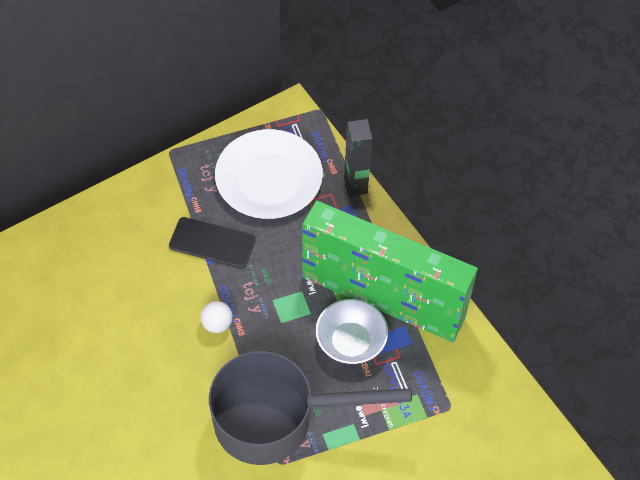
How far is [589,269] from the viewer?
10.035 ft

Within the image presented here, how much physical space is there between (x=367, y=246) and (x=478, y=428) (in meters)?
0.37

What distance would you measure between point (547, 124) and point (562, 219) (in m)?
0.30

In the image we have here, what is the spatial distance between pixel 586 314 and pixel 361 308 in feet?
3.17

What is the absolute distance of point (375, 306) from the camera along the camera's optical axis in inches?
88.03

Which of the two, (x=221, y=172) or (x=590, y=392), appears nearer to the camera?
(x=221, y=172)

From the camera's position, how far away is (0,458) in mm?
2089

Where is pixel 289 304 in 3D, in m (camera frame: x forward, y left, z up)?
(2.247, 0.055, -0.117)

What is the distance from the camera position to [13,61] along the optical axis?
212.2 cm

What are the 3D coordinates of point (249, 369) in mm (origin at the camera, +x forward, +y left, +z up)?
(2138, 122, -224)

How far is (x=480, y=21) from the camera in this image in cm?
346.5

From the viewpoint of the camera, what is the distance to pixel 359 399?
203.6cm

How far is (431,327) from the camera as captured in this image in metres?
2.20

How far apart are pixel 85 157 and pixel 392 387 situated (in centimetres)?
77.9

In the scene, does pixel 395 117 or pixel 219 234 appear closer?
pixel 219 234

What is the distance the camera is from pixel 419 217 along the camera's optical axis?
10.267 feet

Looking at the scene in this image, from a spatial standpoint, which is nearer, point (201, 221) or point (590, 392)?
point (201, 221)
